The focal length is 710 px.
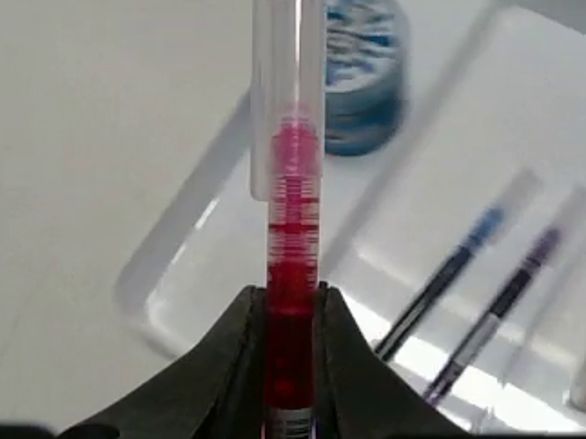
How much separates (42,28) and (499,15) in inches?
11.08

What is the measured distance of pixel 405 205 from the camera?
0.375 meters

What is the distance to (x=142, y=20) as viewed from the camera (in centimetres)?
44.5

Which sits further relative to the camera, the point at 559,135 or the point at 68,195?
the point at 68,195

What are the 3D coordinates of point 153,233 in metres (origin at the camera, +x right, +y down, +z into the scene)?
(-0.072, 0.007, 0.373)

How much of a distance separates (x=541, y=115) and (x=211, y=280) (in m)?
0.199

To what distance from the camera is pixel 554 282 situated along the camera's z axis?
350 mm

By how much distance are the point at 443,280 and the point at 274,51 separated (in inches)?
9.67

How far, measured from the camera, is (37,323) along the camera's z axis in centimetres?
39.3

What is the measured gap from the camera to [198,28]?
0.437m

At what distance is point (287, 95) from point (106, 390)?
0.283m

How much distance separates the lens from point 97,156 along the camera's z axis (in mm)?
420

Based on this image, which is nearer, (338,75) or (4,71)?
(338,75)

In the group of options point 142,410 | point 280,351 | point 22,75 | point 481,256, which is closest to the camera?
point 142,410

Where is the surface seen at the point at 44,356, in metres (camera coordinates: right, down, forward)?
(-0.133, 0.074, 0.386)

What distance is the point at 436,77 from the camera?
0.394 metres

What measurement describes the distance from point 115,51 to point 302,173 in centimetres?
34.1

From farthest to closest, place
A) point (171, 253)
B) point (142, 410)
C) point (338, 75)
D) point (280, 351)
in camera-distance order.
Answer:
point (171, 253) → point (338, 75) → point (280, 351) → point (142, 410)

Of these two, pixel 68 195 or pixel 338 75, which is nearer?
pixel 338 75

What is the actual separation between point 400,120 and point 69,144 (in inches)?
7.66

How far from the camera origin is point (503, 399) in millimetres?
336

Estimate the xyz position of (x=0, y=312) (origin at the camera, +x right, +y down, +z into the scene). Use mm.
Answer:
(-161, 52, 398)

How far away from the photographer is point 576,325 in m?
0.342
